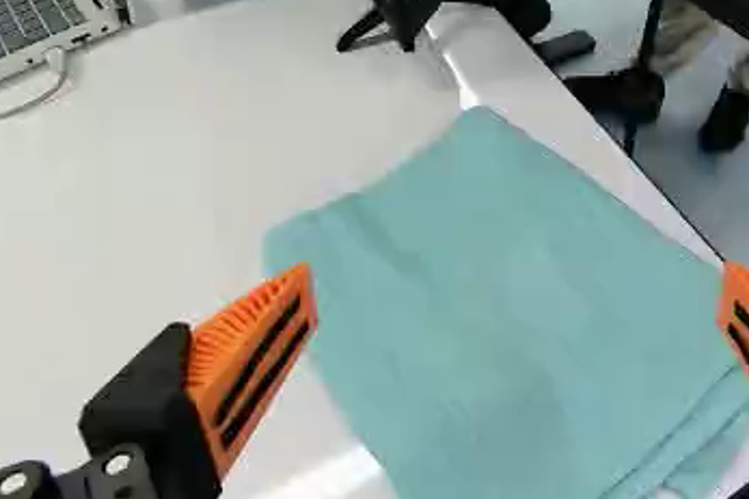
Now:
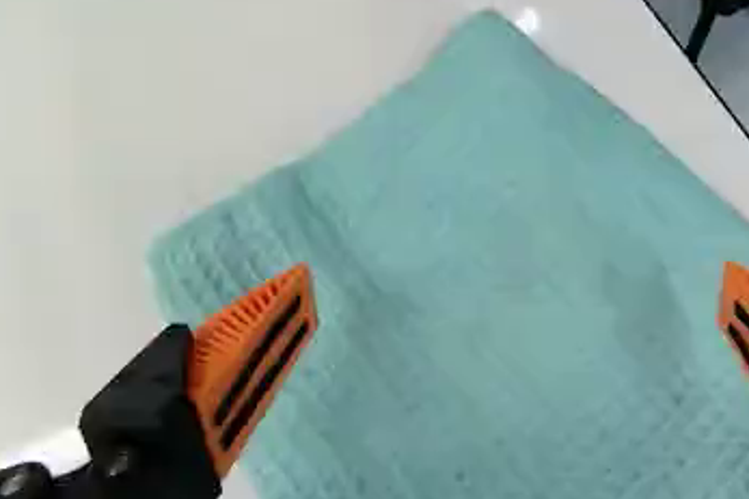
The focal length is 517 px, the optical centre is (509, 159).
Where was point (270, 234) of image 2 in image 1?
[340, 232]
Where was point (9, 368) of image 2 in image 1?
[158, 315]
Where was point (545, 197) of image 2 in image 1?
[517, 208]
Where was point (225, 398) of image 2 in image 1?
on the gripper
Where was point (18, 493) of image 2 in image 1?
on the gripper
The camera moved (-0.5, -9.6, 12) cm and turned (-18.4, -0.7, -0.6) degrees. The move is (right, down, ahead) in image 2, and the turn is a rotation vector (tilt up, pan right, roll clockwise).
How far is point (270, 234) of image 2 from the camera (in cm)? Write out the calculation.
Match in image 1: (340, 232)
Lens distortion: small
Corrected for the turn = (340, 232) rotated by (18.4, 0.7, 0.6) degrees = (346, 63)
Parallax in y = 63 - 234 = -171 px
Pixels from centre = 63 - 159 = -96 px
Depth = (focal length * move down - pixels from centre * move ahead) / parallax = (517 * (-9.6) - (-96) * 12) / (-171) = (-4963.2 - (-1152)) / (-171) = -3811.2 / (-171) = 22.3 cm
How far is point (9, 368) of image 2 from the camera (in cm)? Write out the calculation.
Match in image 1: (158, 315)
Lens distortion: too large to triangulate
Depth: about 20.4 cm
